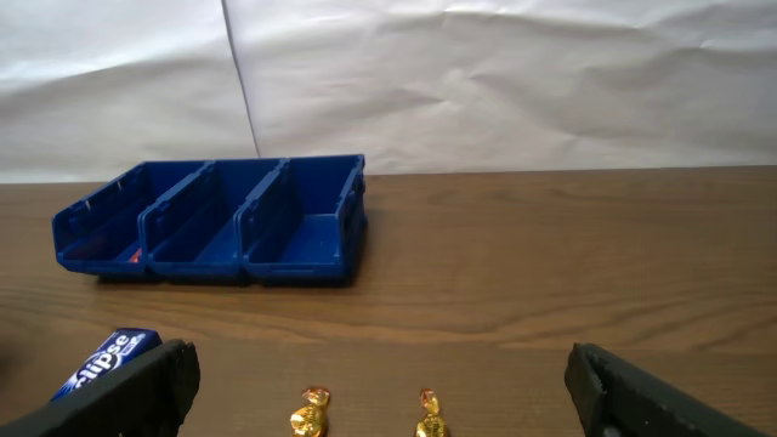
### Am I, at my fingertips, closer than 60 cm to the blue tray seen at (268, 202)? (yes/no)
Yes.

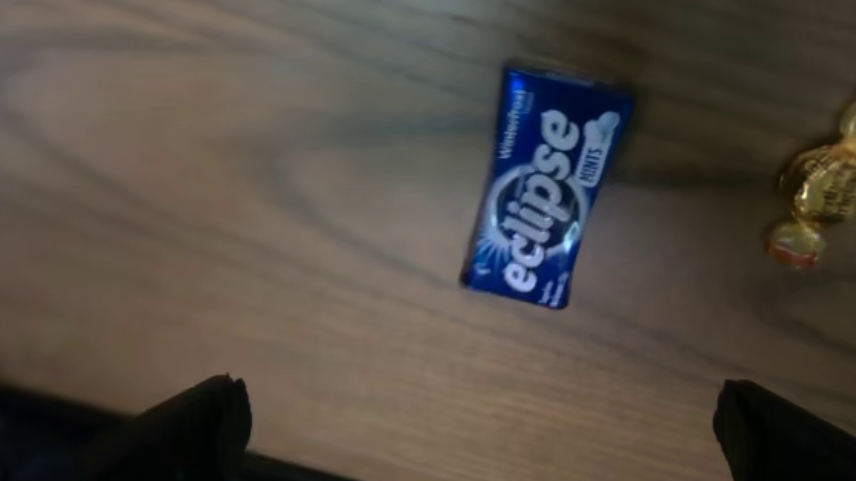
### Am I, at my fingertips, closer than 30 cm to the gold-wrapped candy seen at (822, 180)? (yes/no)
Yes.

